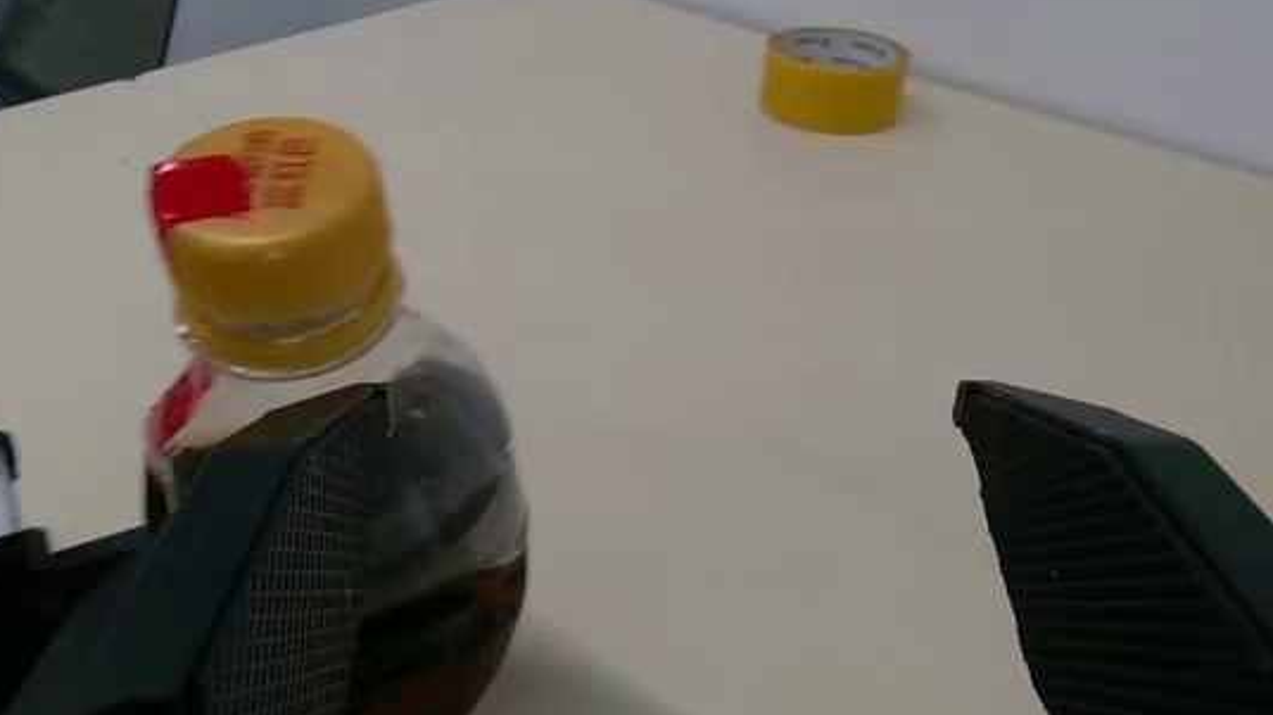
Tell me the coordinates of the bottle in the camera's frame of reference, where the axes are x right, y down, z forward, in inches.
(-1.5, -0.5, 4.6)
